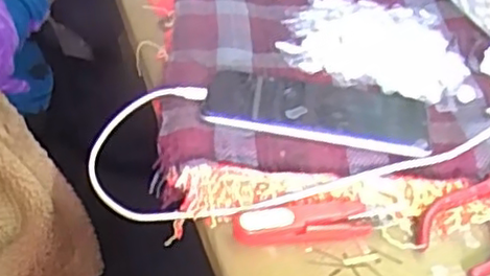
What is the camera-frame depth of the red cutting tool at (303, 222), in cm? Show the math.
Edge pixels: (232, 232), (369, 217)
True span across the line of sight ≈ 8.7 cm
Span in pixels = √((369 − 232)² + (232 − 217)²) = 138 px
Focal length ≈ 700 px
Distance = focal length × true span ÷ span in pixels = 700 × 8.7 ÷ 138 = 44.1 cm
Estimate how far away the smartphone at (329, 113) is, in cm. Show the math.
Edge pixels: (206, 92), (429, 130)
True span across the line of sight ≈ 16.7 cm
Span in pixels = √((429 − 206)² + (130 − 92)²) = 226 px
Distance = focal length × true span ÷ span in pixels = 700 × 16.7 ÷ 226 = 51.7 cm
